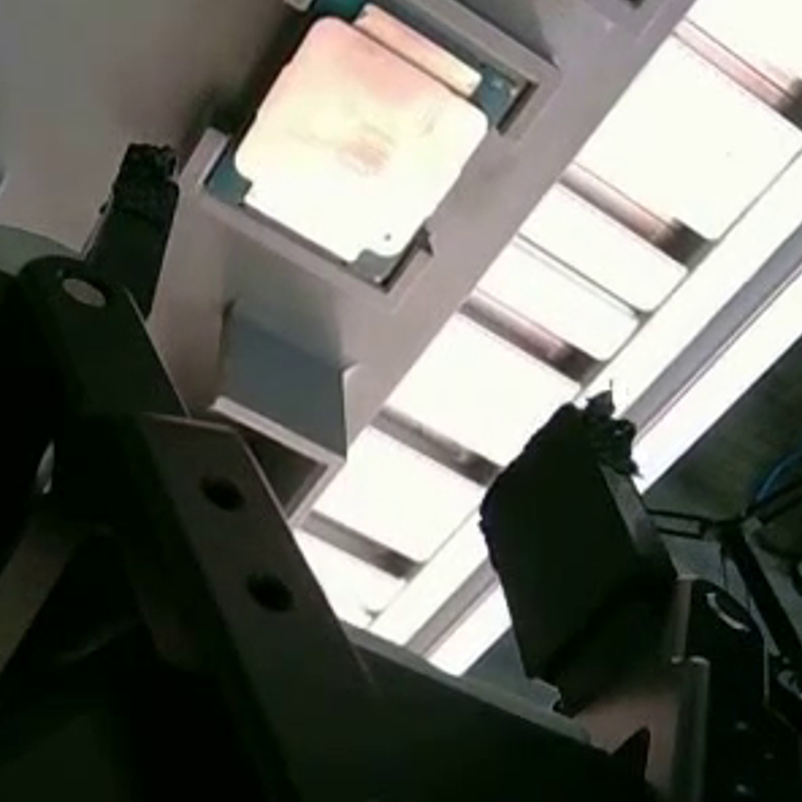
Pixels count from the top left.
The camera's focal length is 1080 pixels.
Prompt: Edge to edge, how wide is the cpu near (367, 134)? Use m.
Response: 0.043 m

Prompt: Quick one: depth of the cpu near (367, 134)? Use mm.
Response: 224 mm

